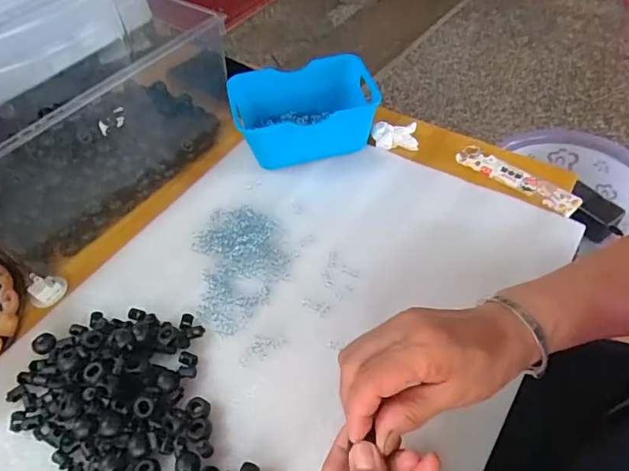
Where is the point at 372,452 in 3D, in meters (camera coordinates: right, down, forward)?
(0.034, 0.128, 0.283)

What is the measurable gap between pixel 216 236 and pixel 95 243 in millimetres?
127

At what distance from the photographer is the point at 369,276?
0.438 m

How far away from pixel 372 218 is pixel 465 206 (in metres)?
0.097

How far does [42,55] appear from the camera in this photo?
4.413ft

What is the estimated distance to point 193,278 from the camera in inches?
17.78

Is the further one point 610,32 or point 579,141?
point 610,32

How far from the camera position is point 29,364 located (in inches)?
16.09

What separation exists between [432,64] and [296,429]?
1.336 meters

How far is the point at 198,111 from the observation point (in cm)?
59.5

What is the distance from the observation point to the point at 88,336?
411 millimetres

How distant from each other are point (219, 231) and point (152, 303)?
3.63 inches

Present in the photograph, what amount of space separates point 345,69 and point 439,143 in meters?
0.135

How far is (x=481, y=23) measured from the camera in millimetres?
1578

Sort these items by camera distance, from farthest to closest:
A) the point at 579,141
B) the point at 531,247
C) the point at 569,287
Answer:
the point at 579,141 > the point at 531,247 > the point at 569,287

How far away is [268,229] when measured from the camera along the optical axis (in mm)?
476

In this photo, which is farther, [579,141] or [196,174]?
[579,141]

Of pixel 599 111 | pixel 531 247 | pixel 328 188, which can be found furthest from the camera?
pixel 599 111

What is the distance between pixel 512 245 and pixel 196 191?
0.327m

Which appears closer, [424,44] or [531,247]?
[531,247]

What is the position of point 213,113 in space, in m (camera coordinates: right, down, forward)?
(-0.126, -0.152, 0.612)

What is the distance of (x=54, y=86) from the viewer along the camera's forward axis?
1.430 meters

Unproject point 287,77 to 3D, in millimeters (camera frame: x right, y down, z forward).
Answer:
(-30, -177, 543)
